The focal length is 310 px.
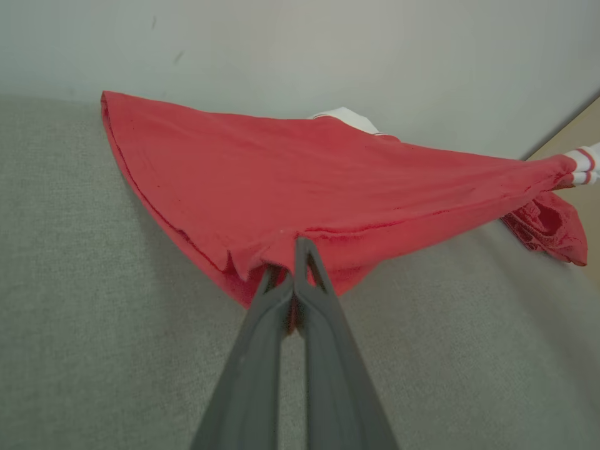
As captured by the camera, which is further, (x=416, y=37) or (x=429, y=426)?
(x=416, y=37)

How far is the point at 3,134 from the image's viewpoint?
8.34 inches

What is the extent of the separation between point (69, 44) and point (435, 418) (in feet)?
1.535

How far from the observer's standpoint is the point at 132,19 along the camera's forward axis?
30.2cm

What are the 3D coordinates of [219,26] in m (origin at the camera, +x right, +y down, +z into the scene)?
(-0.092, -0.229, 0.350)

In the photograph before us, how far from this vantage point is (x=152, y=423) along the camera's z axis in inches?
5.55

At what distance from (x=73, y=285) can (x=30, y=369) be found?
0.047 m

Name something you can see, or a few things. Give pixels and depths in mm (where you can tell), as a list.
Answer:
- red garment [328,182]
- plain pale wall [328,44]: 436 mm

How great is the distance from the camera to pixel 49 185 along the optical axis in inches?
7.91

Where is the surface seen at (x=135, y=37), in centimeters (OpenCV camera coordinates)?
(-17.4, -20.0, 31.6)

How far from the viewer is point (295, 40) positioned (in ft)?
1.335

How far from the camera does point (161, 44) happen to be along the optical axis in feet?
1.092

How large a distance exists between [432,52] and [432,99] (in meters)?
0.100

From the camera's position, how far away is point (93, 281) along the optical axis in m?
0.172

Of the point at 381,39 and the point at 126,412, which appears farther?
the point at 381,39

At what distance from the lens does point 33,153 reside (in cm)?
21.3

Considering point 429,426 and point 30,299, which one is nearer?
point 30,299

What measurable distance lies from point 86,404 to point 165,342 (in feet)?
0.150
